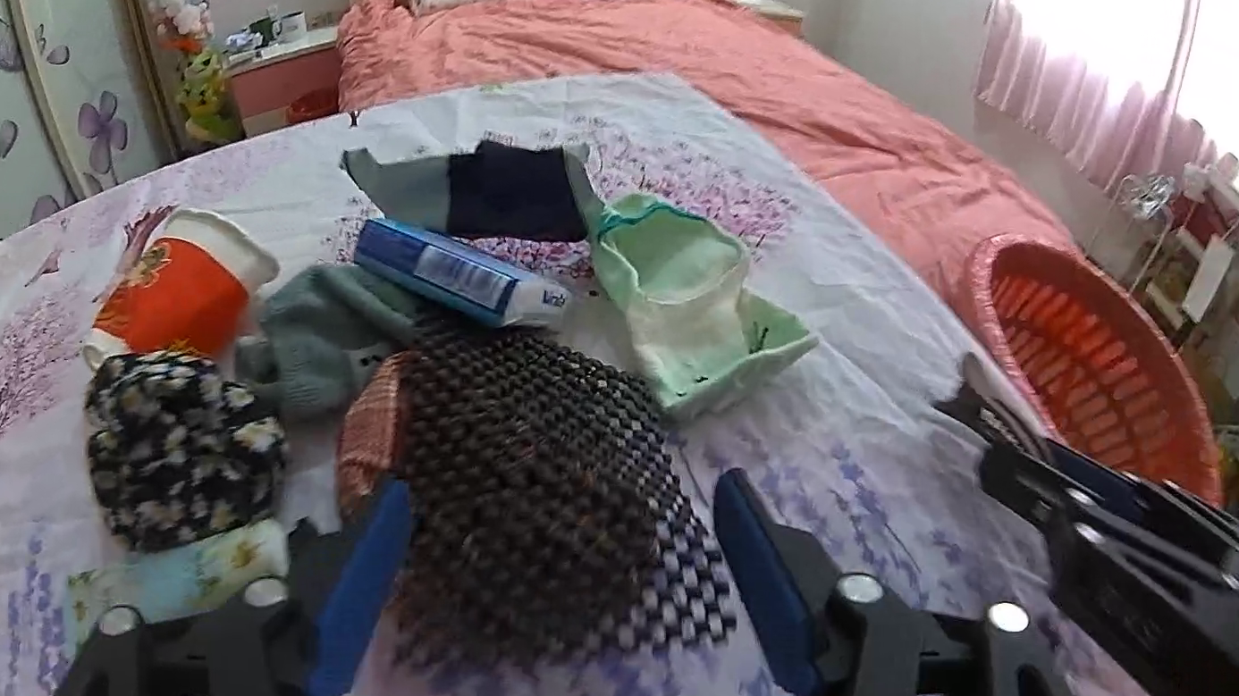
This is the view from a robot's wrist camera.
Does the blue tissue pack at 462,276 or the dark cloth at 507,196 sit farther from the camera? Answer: the dark cloth
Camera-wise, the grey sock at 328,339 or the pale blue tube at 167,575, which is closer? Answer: the pale blue tube
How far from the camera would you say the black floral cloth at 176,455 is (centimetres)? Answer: 12.9 cm
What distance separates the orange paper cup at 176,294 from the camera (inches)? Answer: 6.9 in
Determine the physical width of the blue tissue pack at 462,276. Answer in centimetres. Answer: 2.1 cm
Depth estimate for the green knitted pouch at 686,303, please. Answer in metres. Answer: 0.198 m
